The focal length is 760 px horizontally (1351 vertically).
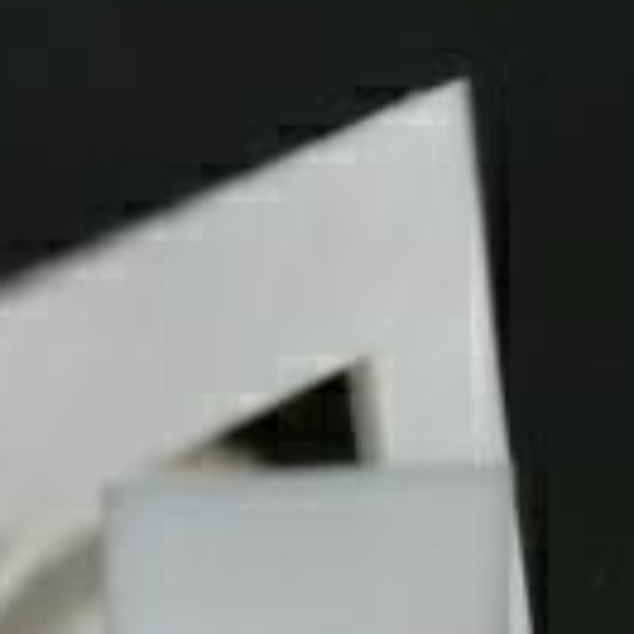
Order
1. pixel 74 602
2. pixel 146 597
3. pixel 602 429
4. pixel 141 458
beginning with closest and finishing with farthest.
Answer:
pixel 146 597
pixel 141 458
pixel 74 602
pixel 602 429

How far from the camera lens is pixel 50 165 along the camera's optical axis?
0.142m

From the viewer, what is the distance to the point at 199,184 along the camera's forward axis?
5.78 inches

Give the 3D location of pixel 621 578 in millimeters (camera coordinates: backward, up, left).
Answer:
(-166, -31, -64)

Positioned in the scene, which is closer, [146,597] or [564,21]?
[146,597]

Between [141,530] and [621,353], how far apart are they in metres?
0.123

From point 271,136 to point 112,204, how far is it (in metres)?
0.032

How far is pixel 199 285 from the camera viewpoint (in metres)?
0.119

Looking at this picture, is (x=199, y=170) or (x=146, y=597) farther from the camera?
(x=199, y=170)

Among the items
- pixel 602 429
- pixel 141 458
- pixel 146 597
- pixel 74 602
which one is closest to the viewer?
pixel 146 597

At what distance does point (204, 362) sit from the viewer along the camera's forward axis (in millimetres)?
120

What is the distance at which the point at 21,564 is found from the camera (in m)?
0.118

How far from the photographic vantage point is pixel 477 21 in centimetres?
15.4

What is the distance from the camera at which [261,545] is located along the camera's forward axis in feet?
0.230

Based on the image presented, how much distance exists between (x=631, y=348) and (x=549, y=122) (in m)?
0.032

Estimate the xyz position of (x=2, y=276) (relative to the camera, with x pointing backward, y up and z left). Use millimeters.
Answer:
(-142, 5, 60)

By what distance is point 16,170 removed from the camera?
14.1cm

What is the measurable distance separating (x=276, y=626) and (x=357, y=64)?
9.2cm

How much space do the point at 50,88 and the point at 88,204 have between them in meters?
0.014

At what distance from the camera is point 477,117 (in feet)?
0.509

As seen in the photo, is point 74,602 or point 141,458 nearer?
point 141,458

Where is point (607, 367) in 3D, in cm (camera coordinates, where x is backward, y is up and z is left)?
(-16.3, -0.6, -6.0)
